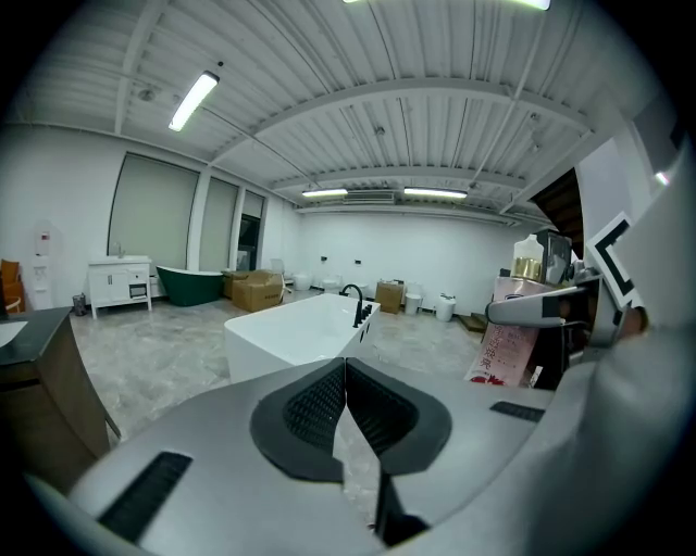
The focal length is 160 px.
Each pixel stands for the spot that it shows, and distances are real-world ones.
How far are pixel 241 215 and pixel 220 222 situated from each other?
2.169 feet

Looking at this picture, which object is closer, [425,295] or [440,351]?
[440,351]

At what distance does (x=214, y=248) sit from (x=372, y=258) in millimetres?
4005

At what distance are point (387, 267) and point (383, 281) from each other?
0.505 m

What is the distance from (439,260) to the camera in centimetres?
387.1

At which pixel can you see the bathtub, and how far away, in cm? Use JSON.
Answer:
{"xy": [288, 337], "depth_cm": 143.5}

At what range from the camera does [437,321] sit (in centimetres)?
331.6

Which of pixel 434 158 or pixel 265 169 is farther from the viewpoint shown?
pixel 265 169

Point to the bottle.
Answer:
(501,351)

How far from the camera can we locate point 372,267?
15.075ft

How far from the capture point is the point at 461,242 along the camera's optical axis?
11.853 ft

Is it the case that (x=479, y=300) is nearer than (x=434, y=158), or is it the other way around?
(x=434, y=158)

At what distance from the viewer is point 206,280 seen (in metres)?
2.461

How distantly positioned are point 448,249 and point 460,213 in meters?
0.944

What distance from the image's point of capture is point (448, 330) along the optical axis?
9.220ft

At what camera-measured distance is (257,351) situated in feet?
2.454

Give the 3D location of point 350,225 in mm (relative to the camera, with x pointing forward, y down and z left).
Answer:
(4768, -1736, -194)

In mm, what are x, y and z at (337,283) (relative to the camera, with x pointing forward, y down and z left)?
(4602, 31, 185)

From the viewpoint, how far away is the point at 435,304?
396.7cm
